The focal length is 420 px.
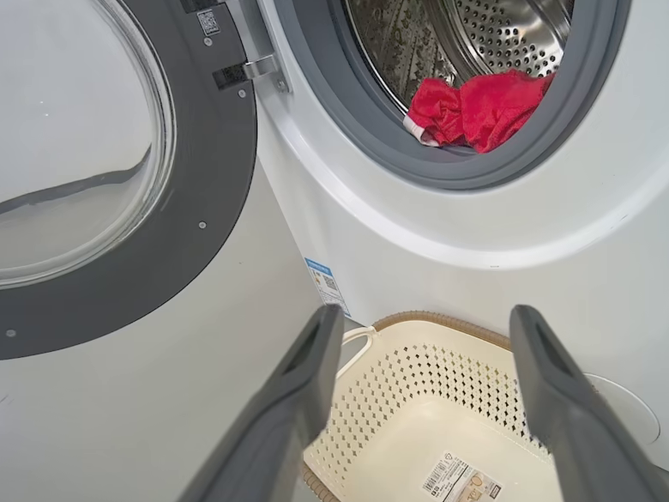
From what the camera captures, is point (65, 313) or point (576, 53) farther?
point (65, 313)

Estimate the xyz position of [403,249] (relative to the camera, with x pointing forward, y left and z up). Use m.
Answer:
(0.489, -0.080, 0.002)

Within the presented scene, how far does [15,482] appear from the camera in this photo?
0.693 meters

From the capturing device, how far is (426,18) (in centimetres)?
71.2

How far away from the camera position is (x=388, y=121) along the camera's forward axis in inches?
19.22

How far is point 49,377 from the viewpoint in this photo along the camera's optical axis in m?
0.911

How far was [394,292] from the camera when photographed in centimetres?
56.3

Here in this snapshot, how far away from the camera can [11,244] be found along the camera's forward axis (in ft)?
1.430

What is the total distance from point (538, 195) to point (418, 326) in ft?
0.787

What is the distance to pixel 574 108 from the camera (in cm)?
27.6

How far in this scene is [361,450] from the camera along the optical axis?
52.8 cm

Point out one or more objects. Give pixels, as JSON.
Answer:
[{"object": "grey rubber ring", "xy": [594, 69]}]

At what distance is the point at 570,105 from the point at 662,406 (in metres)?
0.287

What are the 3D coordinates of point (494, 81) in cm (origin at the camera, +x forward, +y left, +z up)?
(41.6, -16.1, 17.3)

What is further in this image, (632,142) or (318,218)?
(318,218)

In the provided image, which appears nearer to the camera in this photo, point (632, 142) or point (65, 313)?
point (632, 142)

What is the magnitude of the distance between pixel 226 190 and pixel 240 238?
669 millimetres

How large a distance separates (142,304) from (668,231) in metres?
0.517
